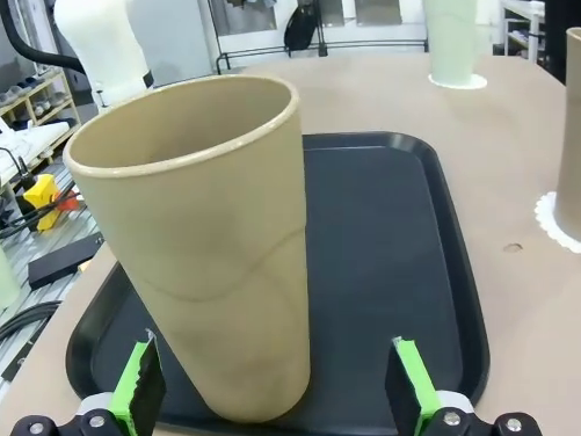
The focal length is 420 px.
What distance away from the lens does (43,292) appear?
21.35 inches

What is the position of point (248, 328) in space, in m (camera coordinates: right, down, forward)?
(-0.016, 0.043, 0.160)

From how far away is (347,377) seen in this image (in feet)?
0.734

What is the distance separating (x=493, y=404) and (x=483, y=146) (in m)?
0.308

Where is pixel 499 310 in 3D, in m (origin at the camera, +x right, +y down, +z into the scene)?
(0.136, 0.058, 0.248)

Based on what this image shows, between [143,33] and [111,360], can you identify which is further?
[143,33]

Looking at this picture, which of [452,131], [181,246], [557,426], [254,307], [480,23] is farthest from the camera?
[480,23]

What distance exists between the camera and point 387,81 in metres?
0.630

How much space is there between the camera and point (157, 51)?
3694 millimetres

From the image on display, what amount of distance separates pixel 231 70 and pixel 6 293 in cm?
346.8

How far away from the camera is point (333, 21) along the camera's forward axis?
11.521ft

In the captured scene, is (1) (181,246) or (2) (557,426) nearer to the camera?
(1) (181,246)

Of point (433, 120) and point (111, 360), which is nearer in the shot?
point (111, 360)

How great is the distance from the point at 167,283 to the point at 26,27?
393.3 centimetres

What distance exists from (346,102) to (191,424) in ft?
1.558

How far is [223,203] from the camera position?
12.2 cm

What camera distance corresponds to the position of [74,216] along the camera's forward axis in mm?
697

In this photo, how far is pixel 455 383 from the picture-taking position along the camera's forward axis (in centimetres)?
20.8

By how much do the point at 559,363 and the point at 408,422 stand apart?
16.8 centimetres

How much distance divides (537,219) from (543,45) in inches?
103.08

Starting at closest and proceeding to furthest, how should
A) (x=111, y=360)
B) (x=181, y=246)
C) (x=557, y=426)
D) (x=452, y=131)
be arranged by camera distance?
(x=181, y=246), (x=557, y=426), (x=111, y=360), (x=452, y=131)

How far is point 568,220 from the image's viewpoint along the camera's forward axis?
28.8 cm

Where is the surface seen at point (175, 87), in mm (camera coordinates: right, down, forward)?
(-50, -58, 176)
